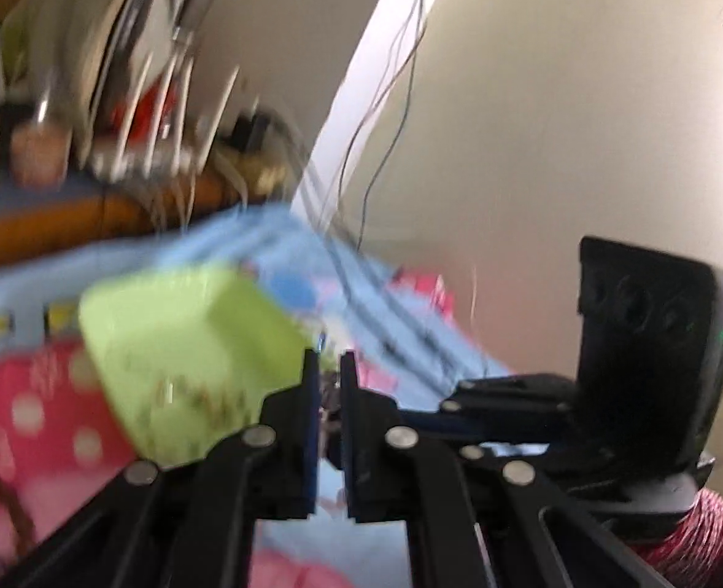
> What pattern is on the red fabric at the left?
It has pale polka dots.
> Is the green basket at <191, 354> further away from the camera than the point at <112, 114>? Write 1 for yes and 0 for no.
0
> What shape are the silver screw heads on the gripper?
Round
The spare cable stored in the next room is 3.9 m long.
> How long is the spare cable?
The spare cable is 3.9 m long.
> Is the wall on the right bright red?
No, it's a plain greyish beige.
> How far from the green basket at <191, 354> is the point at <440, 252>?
It comes to 17.9 inches.
